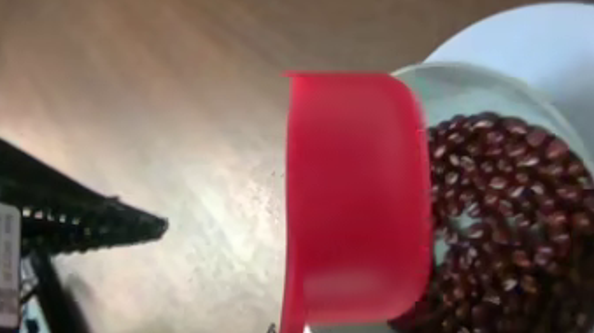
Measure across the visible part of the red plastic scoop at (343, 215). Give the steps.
True size ≈ 2.6 cm
Edge pixels: (287, 214), (429, 218)
Size in the image = √((429 − 287)² + (218 − 214)²) = 142 px
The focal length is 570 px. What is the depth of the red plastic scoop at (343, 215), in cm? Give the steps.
Distance from the camera = focal length × true size / size in the image = 570 × 2.6 / 142 = 10.4 cm
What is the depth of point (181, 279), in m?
0.433
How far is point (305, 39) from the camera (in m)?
0.356
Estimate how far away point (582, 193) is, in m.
0.185
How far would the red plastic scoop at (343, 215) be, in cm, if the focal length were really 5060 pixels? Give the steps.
Distance from the camera = focal length × true size / size in the image = 5060 × 2.6 / 142 = 92.6 cm
